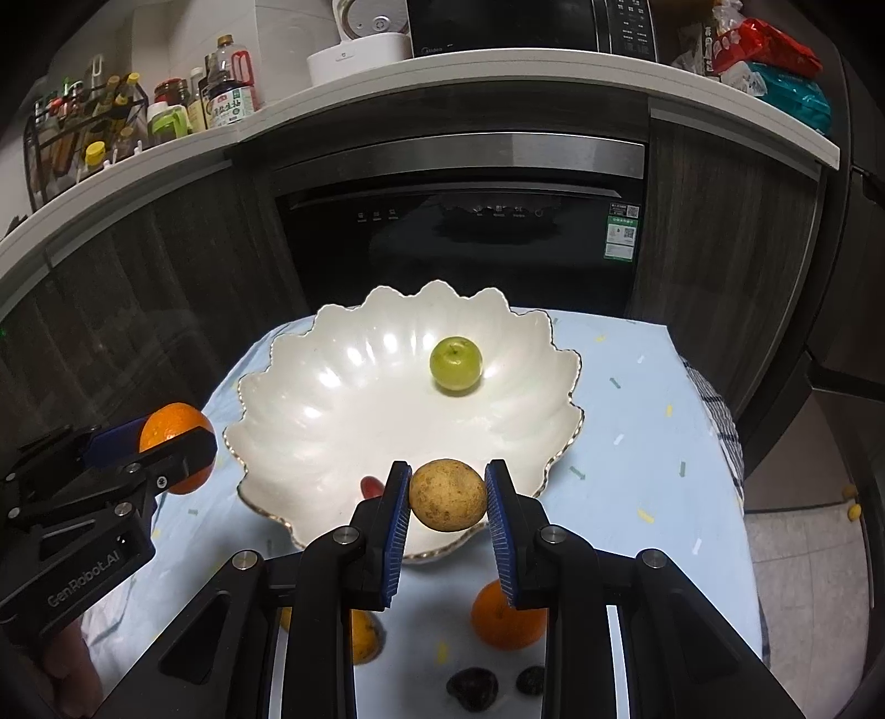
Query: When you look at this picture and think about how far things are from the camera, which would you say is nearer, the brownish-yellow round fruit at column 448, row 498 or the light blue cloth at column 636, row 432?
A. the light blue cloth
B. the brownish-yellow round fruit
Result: B
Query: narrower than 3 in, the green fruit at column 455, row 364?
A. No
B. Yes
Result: B
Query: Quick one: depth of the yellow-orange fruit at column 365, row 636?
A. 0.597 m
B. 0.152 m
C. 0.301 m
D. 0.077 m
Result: B
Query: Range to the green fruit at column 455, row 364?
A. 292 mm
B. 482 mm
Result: A
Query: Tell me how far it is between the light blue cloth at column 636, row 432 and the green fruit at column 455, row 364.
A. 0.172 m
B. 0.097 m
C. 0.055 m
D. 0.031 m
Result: A
